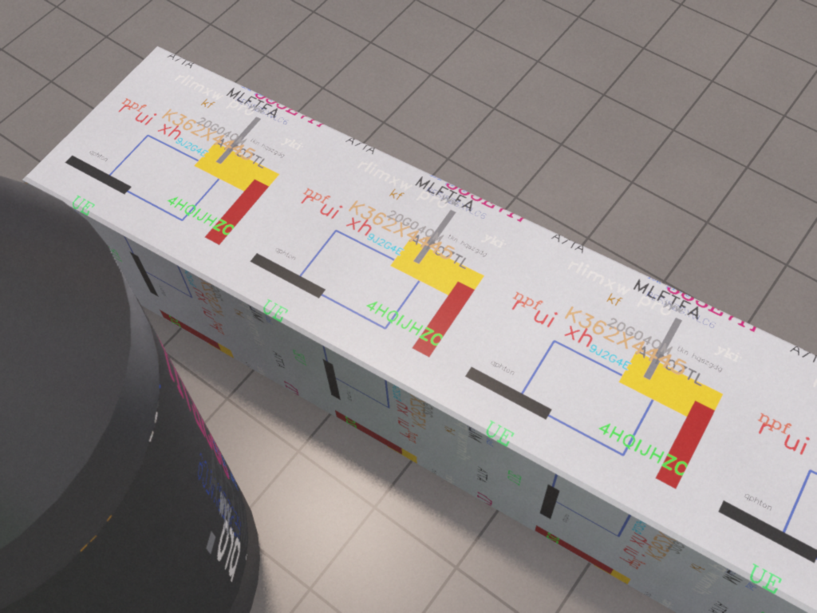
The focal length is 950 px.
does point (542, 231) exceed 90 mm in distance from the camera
Yes.
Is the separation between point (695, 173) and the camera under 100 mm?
No.
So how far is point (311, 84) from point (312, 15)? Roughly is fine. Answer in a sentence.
I'd say 28 mm.
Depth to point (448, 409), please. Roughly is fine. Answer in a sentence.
I'd say 179 mm.
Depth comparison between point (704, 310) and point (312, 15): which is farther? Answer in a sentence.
Point (312, 15) is farther.
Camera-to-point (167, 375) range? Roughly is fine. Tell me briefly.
139 mm, roughly.
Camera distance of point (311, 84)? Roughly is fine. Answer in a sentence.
I'd say 273 mm.
